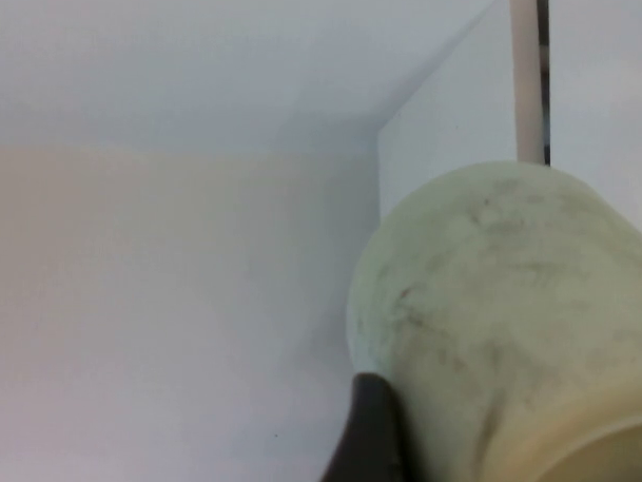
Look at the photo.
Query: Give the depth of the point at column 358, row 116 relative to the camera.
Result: approx. 1238 millimetres
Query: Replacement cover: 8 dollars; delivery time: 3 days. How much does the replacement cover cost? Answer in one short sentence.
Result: The replacement cover costs 8 dollars.
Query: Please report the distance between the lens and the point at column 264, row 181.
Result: approx. 1493 millimetres
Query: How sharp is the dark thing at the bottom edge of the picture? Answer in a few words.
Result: Blurry and out of focus
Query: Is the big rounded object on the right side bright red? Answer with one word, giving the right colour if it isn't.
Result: Greenish-white
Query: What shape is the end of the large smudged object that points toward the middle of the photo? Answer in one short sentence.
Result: Its end is rounded, like a dome.
